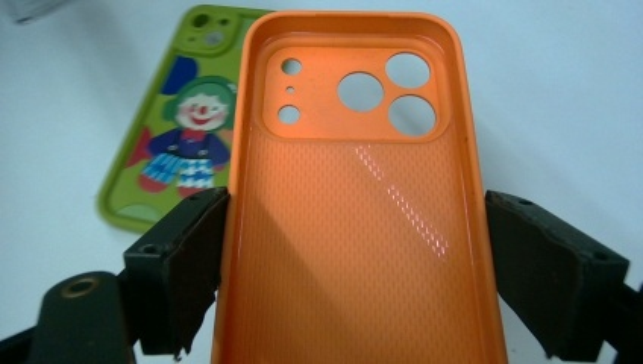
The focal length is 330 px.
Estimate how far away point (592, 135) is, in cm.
17.3
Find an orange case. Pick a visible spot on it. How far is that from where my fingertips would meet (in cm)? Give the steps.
Where the fingertips would meet: pixel (347, 201), depth ≈ 11.2 cm
Orange case: pixel (358, 284), depth ≈ 8.4 cm
Ahead = object depth − fingertip depth = 8.4 − 11.2 = -2.8 cm
Right of the fingertips ≈ 0.1 cm
Down from the fingertips ≈ 2.0 cm
Distance = √(ahead² + right² + down²) = √((-2.8)² + 0.1² + 2.0²) = 3.4 cm
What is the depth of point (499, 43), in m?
0.200
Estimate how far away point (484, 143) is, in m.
0.177
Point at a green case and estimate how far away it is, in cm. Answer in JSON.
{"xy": [173, 158], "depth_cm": 17.8}
